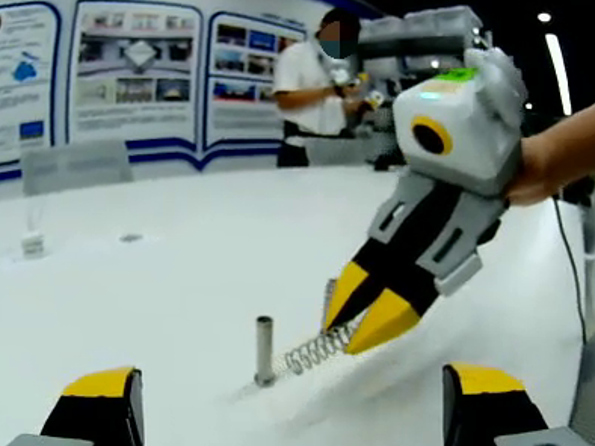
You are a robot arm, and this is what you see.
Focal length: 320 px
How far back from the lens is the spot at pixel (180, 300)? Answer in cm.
32.7
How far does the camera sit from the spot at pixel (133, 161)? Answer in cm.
197.6
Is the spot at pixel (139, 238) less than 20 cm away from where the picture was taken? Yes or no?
No
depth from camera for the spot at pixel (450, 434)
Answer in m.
0.072
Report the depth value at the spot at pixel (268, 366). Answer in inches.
8.5
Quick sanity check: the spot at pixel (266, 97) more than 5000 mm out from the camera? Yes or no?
No
